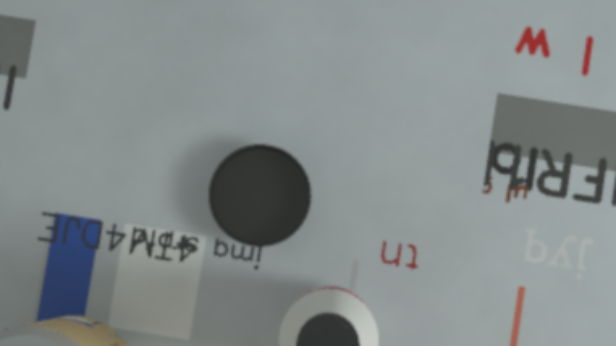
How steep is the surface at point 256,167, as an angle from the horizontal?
0°
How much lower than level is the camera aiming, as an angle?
86°
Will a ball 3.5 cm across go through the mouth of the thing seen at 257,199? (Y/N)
Y
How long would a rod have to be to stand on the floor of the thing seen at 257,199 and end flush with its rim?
1.0 cm
